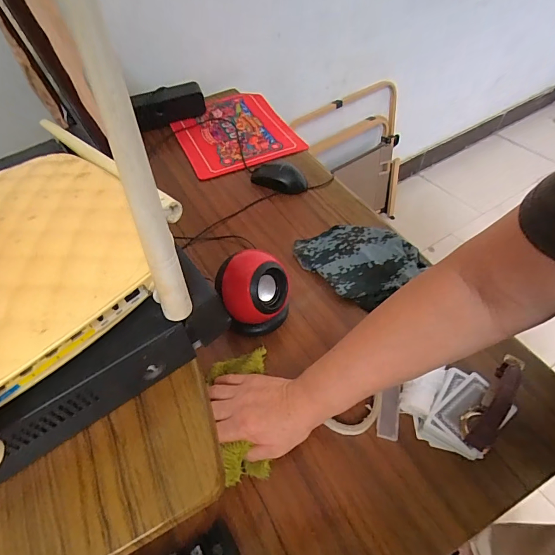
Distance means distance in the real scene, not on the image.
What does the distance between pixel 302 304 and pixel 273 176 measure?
286mm

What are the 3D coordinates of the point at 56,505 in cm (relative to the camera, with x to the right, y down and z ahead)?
(-12.0, 12.3, 18.5)

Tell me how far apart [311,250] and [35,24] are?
1.415 ft

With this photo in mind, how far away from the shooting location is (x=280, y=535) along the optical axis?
1.204 feet

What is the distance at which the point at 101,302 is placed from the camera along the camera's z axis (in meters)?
0.177

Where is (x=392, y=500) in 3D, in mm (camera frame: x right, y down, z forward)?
(120, 236, 389)

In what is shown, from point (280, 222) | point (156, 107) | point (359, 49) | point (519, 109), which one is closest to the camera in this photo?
point (280, 222)

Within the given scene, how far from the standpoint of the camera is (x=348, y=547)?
36.2 centimetres

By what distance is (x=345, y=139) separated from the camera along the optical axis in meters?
1.355

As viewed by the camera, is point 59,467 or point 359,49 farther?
point 359,49

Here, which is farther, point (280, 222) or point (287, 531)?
point (280, 222)

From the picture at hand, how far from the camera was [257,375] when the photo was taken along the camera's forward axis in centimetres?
43.5

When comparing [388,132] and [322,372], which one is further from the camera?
[388,132]

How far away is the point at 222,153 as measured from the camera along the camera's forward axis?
792 mm

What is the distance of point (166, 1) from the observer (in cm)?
91.2

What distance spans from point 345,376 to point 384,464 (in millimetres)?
121

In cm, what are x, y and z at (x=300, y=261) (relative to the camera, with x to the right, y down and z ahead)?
(3.4, -2.5, 59.0)

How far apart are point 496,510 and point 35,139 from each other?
1.038 meters

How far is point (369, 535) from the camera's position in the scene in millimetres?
369

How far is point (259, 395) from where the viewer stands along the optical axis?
40.8 centimetres

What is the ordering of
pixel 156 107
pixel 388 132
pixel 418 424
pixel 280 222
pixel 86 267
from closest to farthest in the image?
pixel 86 267 → pixel 418 424 → pixel 280 222 → pixel 156 107 → pixel 388 132

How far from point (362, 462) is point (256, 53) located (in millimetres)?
1071

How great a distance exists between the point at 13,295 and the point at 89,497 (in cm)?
11.5
